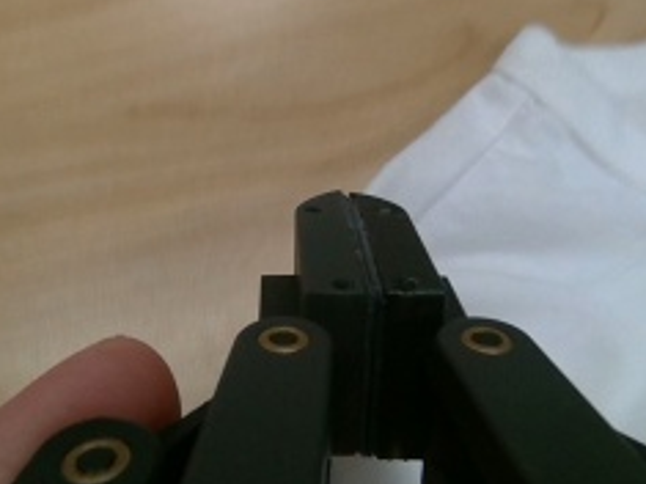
- Which would the camera see as farther away: the spot at [523, 81] or the spot at [221, 284]?
- the spot at [523, 81]
- Which would the camera see as farther away: the spot at [350, 81] or the spot at [127, 325]?
- the spot at [350, 81]
- Which would the camera see as farther away: the spot at [155, 147] or the spot at [257, 457]?
- the spot at [155, 147]
- Estimate depth: the spot at [218, 149]. I need it in centimetres.
- ~14.7cm
- what's the real distance the spot at [523, 81] to the spot at [127, 325]
I need it in centimetres.
- ~11.9cm
